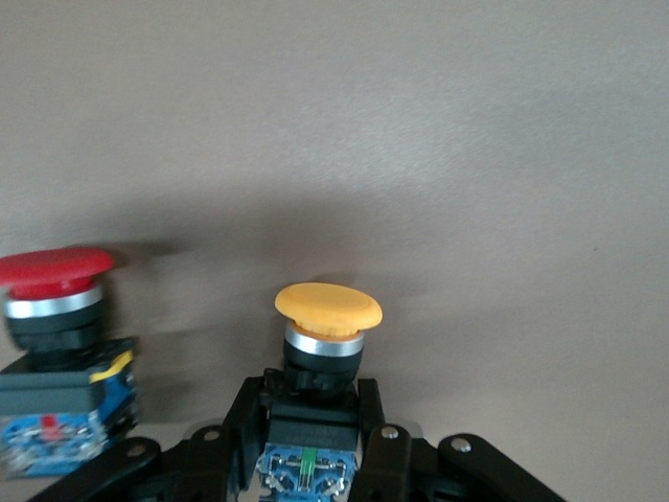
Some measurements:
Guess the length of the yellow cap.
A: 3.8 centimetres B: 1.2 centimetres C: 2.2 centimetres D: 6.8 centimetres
A

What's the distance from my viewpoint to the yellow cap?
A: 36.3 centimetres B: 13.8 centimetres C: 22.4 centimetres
B

